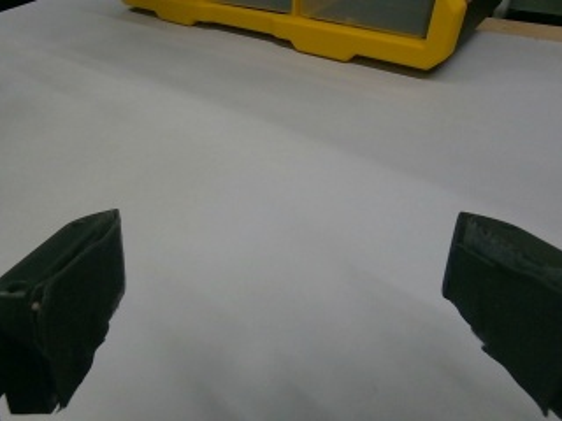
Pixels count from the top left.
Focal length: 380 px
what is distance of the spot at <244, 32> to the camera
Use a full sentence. The picture puts the spot at <244, 32> at a depth of 388mm.
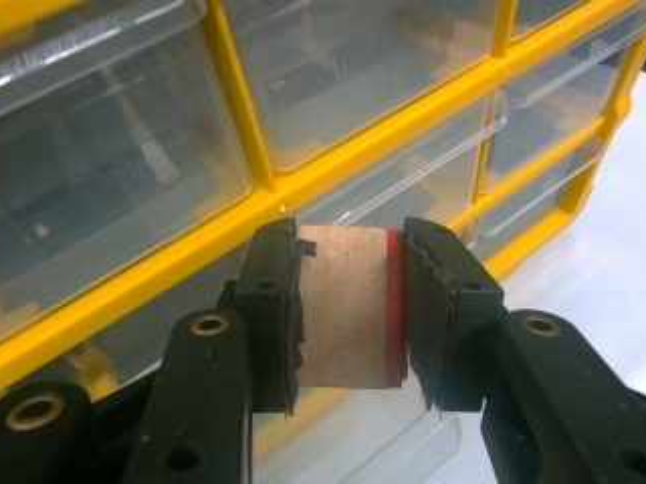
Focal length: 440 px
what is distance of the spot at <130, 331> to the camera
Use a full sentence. The picture puts the spot at <130, 331> at a depth of 172mm.
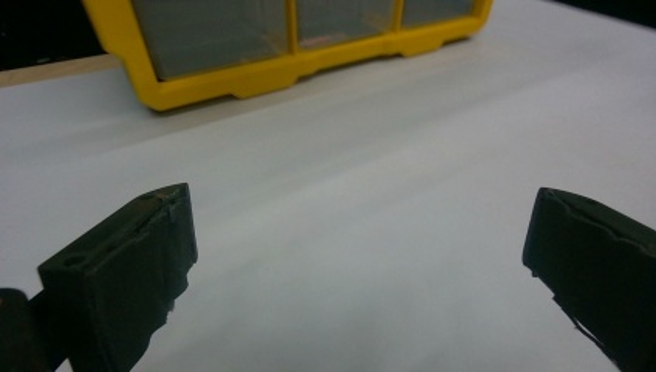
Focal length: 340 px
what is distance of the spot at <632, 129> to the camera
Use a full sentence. The picture puts the spot at <632, 129> at a depth of 279mm.
